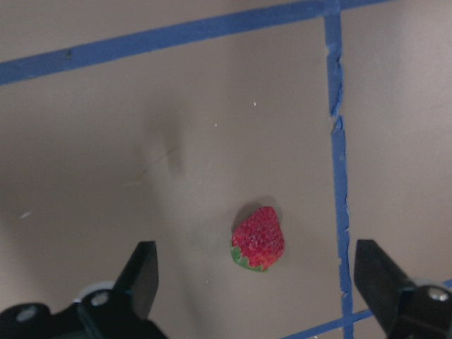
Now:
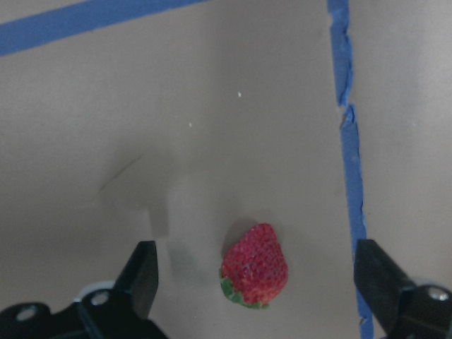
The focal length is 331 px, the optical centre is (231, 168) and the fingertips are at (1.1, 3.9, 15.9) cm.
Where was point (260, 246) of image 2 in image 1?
[264, 223]
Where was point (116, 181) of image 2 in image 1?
[155, 167]
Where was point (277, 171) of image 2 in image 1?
[280, 165]
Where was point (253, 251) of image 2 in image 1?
[259, 226]
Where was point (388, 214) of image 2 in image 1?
[367, 205]
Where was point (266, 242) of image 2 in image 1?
[269, 220]
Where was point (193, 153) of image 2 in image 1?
[216, 147]
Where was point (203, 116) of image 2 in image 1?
[226, 119]
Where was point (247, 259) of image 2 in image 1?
[253, 232]
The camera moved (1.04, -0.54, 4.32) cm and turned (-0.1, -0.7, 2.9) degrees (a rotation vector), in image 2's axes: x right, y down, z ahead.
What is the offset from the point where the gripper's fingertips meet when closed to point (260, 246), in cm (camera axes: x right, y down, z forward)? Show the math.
Match in image 1: (264, 223)
Lens distortion: small
Without the rotation = (264, 223) rotated by (0.1, 0.7, -2.9) degrees = (271, 221)
Disparity in y = 221 - 246 = -25 px
Pixels from centre = 221 - 168 = 53 px
Depth = (focal length * move down - pixels from centre * move ahead) / disparity = (331 * (-0.54) - 53 * 4.32) / (-25) = (-178.74 - 228.96) / (-25) = -407.7 / (-25) = 16.3 cm
Right of the camera = (x - centre x) * depth / focal length = (260 - 231) * 16.3 / 331 = 1.4 cm
Down from the camera = (y - centre y) * depth / focal length = (246 - 168) * 16.3 / 331 = 3.8 cm
Offset = (right, down, depth) - fingertips = (1.4, 3.8, 16.3) - (1.1, 3.9, 15.9) = (0.3, -0.1, 0.4) cm
Between the fingers? yes
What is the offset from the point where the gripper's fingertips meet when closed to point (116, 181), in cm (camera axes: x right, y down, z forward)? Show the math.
Match in image 1: (155, 167)
Lens distortion: small
Without the rotation = (155, 167) rotated by (0.1, 0.7, -2.9) degrees = (159, 170)
Disparity in x = 159 - 116 = 43 px
Pixels from centre = 159 - 231 = -72 px
Depth = (focal length * move right - pixels from centre * move ahead) / disparity = (331 * 1.04 - (-72) * 4.32) / 43 = (344.24 - (-311.04)) / 43 = 655.28 / 43 = 15.2 cm
Right of the camera = (x - centre x) * depth / focal length = (116 - 231) * 15.2 / 331 = -5.3 cm
Down from the camera = (y - centre y) * depth / focal length = (181 - 168) * 15.2 / 331 = 0.6 cm
Offset = (right, down, depth) - fingertips = (-5.3, 0.6, 15.2) - (1.1, 3.9, 15.9) = (-6.4, -3.3, -0.7) cm
Between the fingers? no
